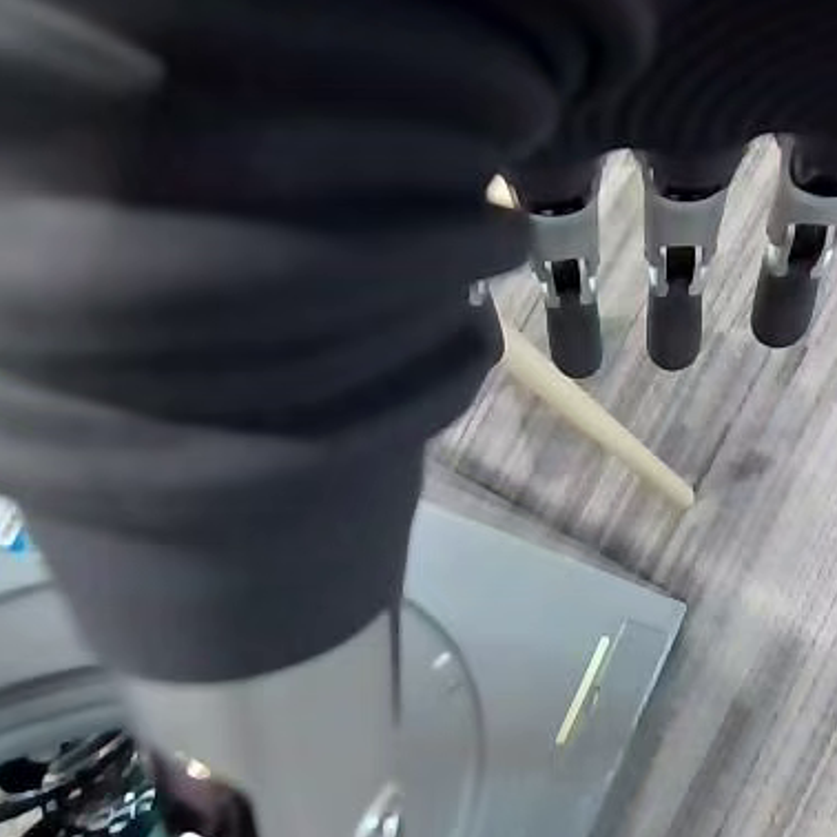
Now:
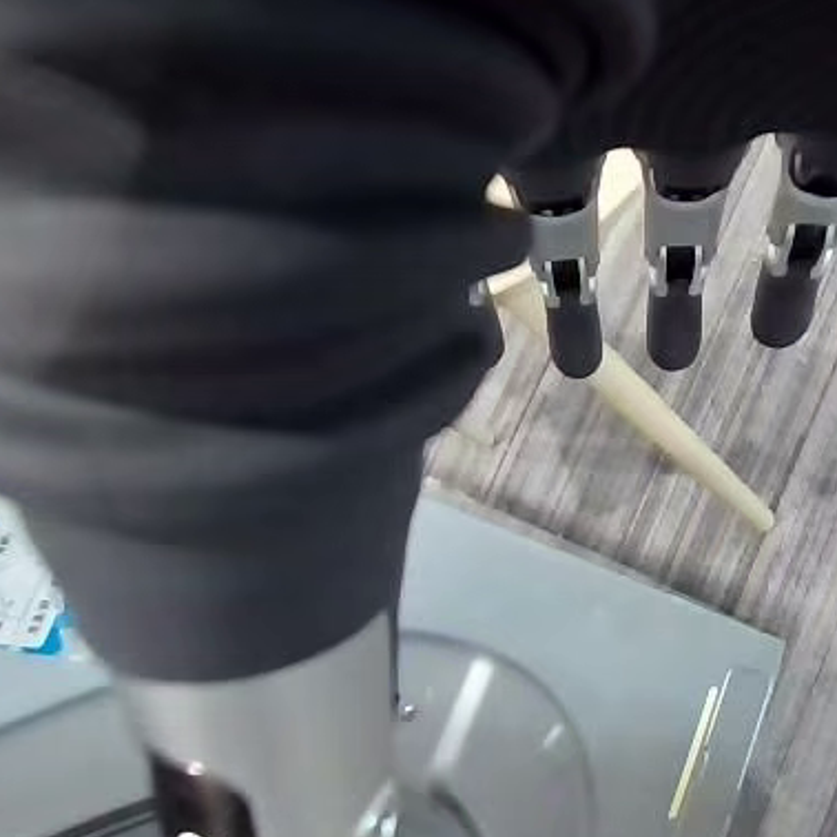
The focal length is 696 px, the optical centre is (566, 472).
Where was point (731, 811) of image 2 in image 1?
[624, 746]
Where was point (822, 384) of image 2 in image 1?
[751, 379]
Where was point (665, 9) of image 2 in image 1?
on the gripper
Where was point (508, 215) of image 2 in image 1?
on the gripper
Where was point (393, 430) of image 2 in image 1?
on the gripper
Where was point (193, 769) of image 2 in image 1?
on the gripper
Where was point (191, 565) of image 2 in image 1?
on the gripper
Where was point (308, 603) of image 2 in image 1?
on the gripper
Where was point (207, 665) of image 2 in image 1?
on the gripper
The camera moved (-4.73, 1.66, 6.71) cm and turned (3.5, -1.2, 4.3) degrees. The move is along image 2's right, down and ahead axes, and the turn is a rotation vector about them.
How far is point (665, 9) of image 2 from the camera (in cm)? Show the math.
Same point in image 1: it moves with the camera, so can't triangulate
Estimated depth ≈ 6.3 cm
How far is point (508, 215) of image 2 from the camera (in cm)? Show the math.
Same point in image 1: it moves with the camera, so can't triangulate
Estimated depth ≈ 6.4 cm
